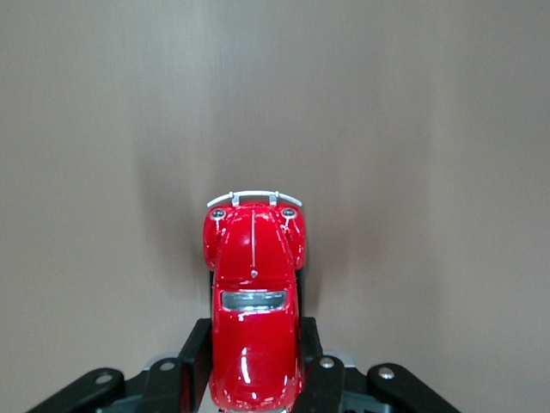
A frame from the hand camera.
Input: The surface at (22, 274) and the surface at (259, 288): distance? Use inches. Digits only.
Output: 4.7
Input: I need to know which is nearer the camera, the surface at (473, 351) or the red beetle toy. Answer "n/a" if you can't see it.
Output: red beetle toy
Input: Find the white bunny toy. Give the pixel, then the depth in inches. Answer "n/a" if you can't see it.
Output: n/a
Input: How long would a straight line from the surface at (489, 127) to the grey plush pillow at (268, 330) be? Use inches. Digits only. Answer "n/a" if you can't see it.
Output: n/a
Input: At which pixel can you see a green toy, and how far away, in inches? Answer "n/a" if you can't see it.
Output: n/a
